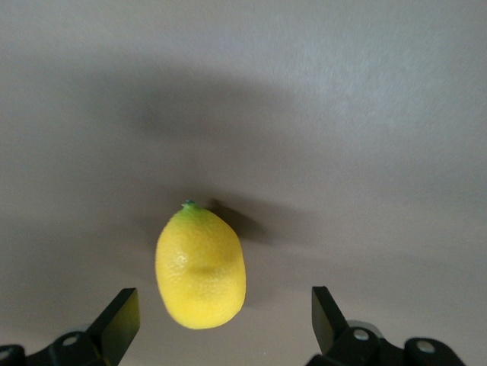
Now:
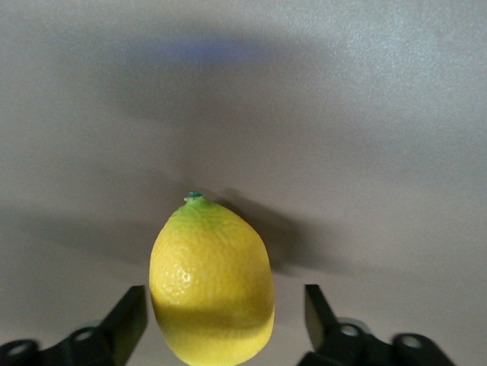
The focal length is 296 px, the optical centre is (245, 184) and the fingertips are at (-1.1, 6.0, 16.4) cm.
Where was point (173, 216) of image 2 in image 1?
[174, 216]
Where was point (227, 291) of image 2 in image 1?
[212, 265]
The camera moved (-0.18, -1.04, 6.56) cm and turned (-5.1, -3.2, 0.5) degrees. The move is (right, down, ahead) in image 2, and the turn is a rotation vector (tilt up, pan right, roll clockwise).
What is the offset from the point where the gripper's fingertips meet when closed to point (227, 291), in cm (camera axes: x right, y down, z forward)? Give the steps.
Same point in image 1: (212, 265)
Lens distortion: small
Corrected for the turn = (212, 265) rotated by (5.1, 3.2, -0.5) degrees = (230, 237)
Parallax in y = 237 - 291 = -54 px
Pixels from centre = 237 - 184 = 53 px
Depth = (focal length * move down - pixels from centre * move ahead) / parallax = (296 * (-1.04) - 53 * 6.56) / (-54) = (-307.84 - 347.68) / (-54) = -655.52 / (-54) = 12.1 cm
Right of the camera = (x - centre x) * depth / focal length = (227 - 245) * 12.1 / 296 = -0.7 cm
Down from the camera = (y - centre y) * depth / focal length = (291 - 184) * 12.1 / 296 = 4.4 cm
From the fingertips = (right, down, depth) - fingertips = (-0.7, 4.4, 12.1) - (-1.1, 6.0, 16.4) = (0.4, -1.6, -4.3) cm
Would the fingertips close on that exact spot? no
